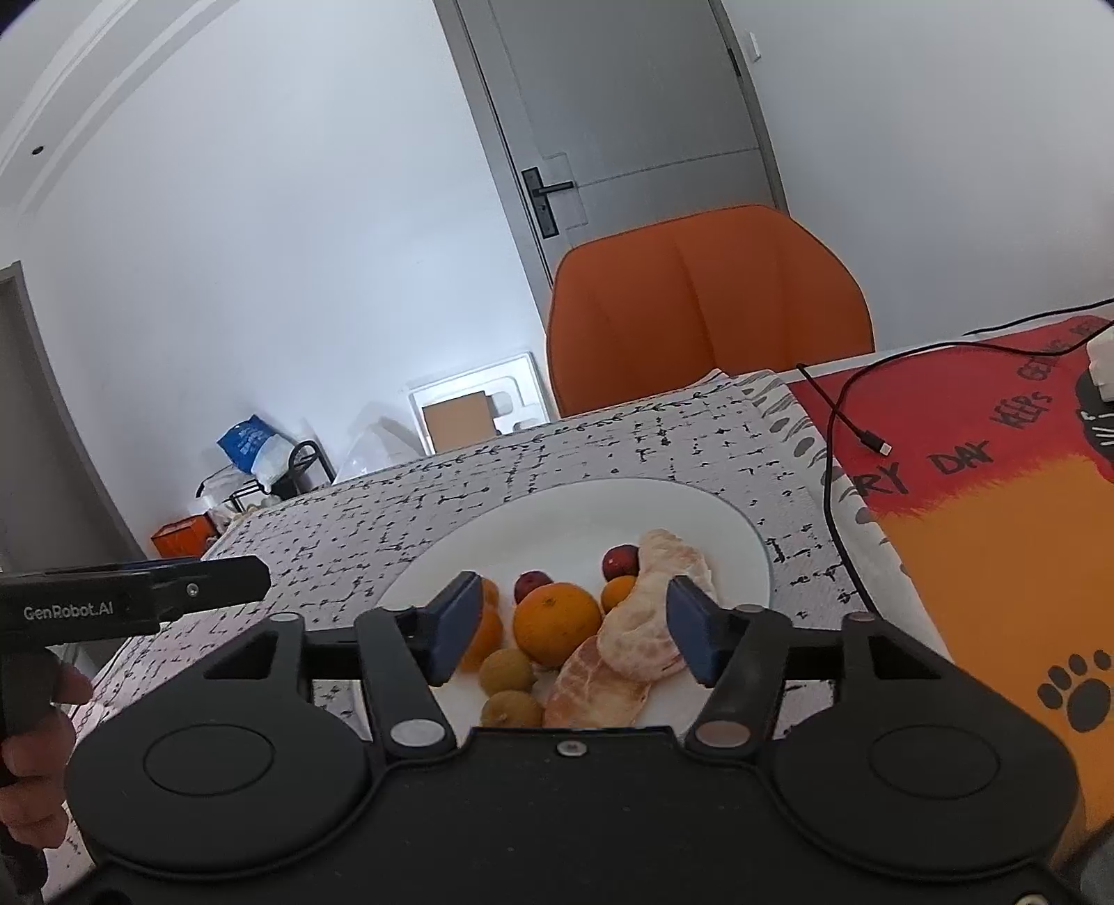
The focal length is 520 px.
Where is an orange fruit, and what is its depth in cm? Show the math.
Location: (558, 617)
Endpoints: (528, 593), (578, 645)
Size in the image = √((578 - 528)² + (645 - 593)²) = 72 px
Physical size ≈ 3.3 cm
Distance from the camera = focal length × physical size / size in the image = 520 × 3.3 / 72 = 23.8 cm
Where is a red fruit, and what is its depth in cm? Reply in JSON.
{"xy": [620, 560], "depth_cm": 25.7}
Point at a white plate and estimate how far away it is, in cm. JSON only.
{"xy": [558, 532], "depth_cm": 30.7}
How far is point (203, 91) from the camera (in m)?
1.233
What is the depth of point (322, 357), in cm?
175.1
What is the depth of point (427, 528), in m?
0.401
